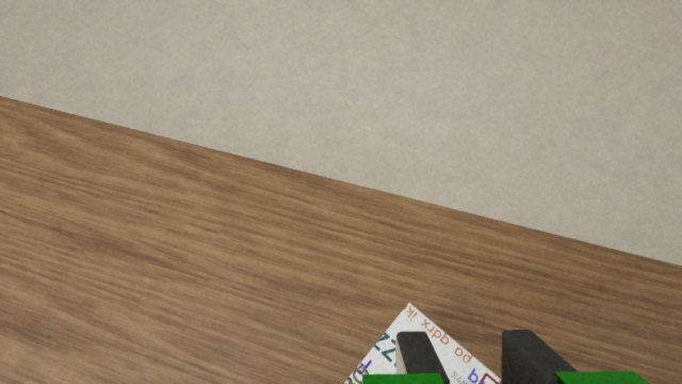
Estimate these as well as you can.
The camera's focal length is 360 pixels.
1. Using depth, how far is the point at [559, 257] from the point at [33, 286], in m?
About 0.427 m.
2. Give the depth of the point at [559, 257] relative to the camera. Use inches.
11.6 in, roughly.
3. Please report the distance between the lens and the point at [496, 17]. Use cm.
Roughly 162.2 cm from the viewpoint.
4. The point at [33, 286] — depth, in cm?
Around 28.6 cm.
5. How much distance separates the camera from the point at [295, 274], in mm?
I'd estimate 289 mm.
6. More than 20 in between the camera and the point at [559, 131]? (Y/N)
Y
